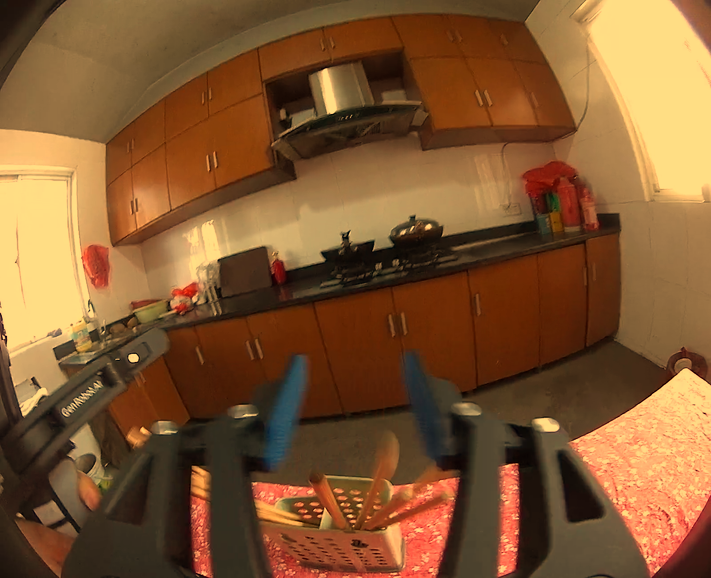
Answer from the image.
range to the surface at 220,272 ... 1.85 meters.
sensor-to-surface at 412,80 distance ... 1.29 meters.
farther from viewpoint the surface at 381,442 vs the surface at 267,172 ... The surface at 267,172.
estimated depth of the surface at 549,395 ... 1.12 meters.
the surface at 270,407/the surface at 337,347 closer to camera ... The surface at 270,407.
